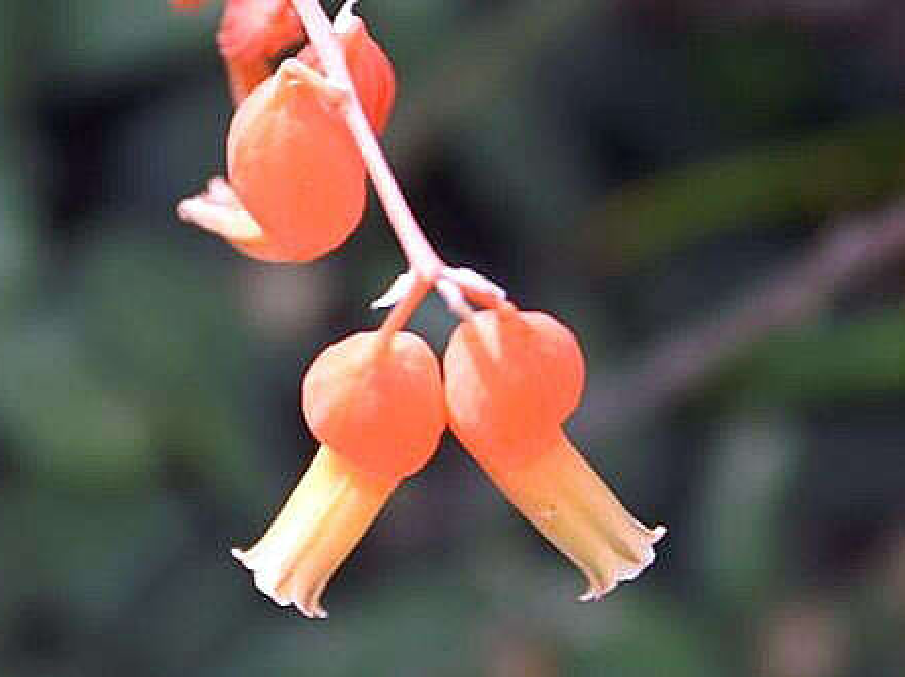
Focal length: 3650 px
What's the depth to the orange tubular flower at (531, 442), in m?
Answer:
0.170
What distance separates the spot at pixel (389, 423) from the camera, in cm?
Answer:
16.9
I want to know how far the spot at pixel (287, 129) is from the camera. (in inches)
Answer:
6.7
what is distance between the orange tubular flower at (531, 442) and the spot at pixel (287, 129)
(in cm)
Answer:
1.8
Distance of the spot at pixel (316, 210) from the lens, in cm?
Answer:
17.0
